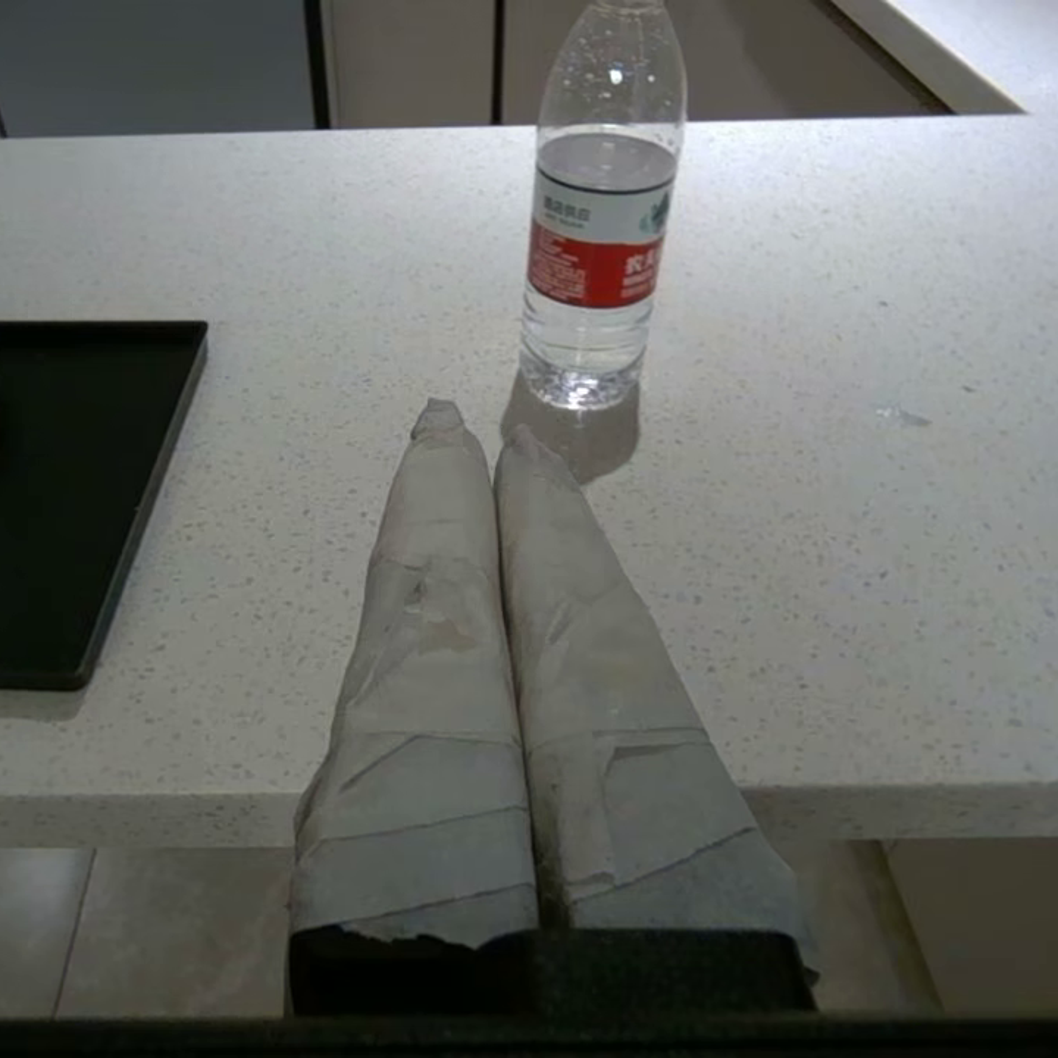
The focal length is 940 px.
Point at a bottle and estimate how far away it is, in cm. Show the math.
Position in the image: (610, 137)
Endpoints: (534, 195), (669, 210)
Size in pixels = √((669 - 534)² + (210 - 195)²) = 136 px
Actual size ≈ 5.8 cm
Depth = focal length · actual size / size in pixels = 940 · 5.8 / 136 = 40.1 cm
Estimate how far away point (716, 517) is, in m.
0.411
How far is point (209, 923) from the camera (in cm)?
103.2
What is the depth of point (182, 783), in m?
0.325
